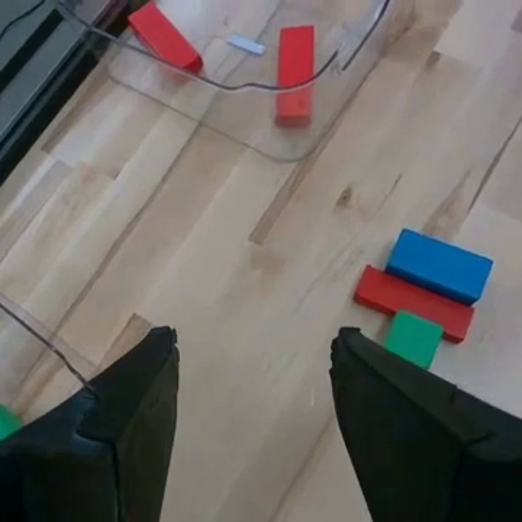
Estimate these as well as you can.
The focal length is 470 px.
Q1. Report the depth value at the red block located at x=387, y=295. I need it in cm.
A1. Approx. 31.8 cm

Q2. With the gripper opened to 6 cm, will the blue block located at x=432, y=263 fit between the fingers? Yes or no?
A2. Yes

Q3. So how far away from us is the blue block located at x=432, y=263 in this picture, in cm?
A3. Approx. 30.7 cm

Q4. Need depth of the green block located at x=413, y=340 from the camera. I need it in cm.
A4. Approx. 29.4 cm

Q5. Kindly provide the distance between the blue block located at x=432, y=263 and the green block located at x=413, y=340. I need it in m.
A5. Approx. 0.053 m

